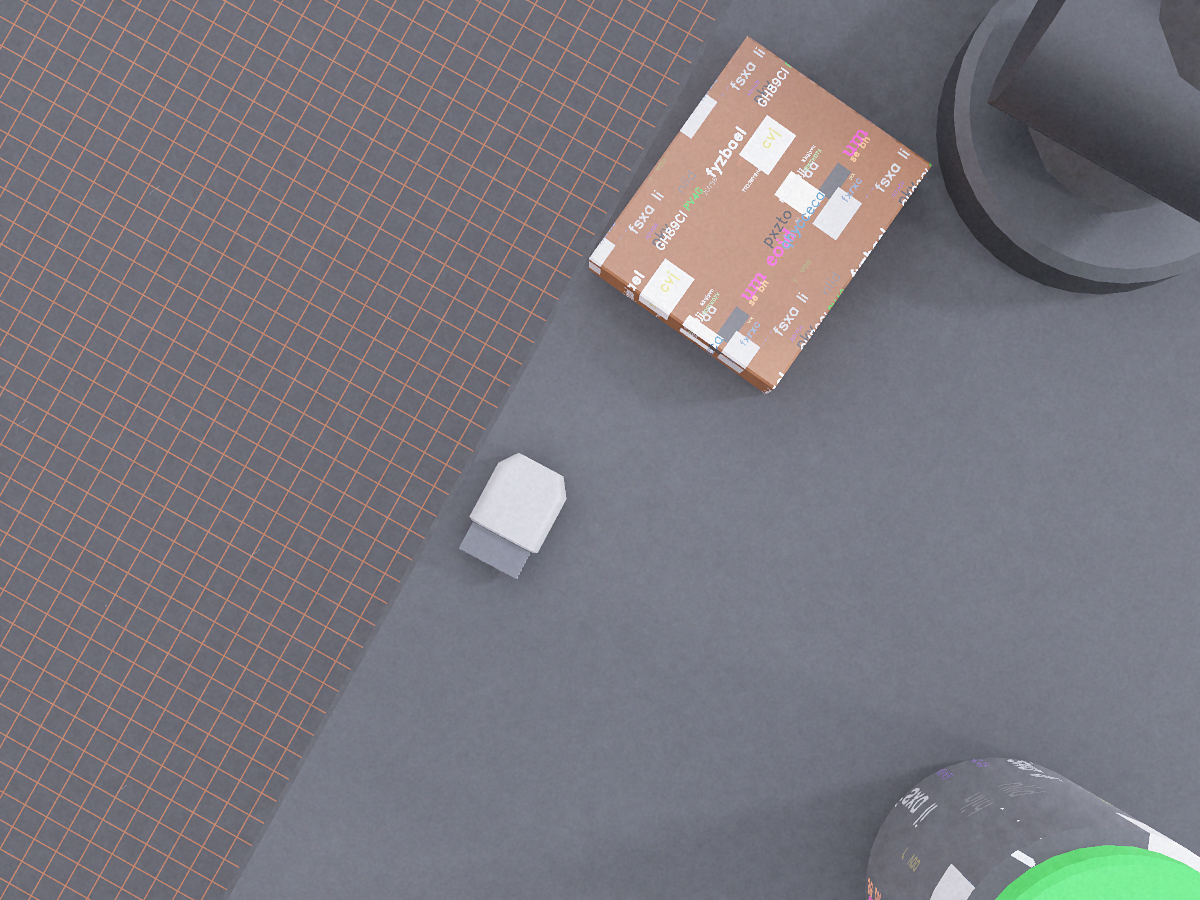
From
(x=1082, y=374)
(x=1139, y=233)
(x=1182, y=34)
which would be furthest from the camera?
(x=1082, y=374)

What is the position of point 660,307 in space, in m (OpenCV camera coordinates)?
(0.019, -0.045, 0.523)

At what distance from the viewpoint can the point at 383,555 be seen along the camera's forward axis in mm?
1314

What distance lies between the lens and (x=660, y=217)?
0.523m

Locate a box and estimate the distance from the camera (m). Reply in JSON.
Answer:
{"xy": [758, 215], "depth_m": 0.523}

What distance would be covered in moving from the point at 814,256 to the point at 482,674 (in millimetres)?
174

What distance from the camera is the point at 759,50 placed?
52.5 cm

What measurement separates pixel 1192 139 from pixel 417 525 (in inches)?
37.51

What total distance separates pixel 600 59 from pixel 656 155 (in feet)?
2.649

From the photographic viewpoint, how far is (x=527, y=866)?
0.542 meters

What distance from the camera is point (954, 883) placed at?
0.438 metres

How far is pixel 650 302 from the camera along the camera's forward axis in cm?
52.4

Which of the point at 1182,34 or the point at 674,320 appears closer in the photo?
the point at 1182,34

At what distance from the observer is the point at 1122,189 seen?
0.490 meters

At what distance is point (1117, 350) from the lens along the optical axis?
21.58 inches

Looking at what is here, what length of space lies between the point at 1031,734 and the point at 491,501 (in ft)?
0.637

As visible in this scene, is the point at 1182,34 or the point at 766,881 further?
the point at 766,881

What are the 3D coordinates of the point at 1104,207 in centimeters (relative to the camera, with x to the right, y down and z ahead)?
(15.8, -7.6, 51.4)
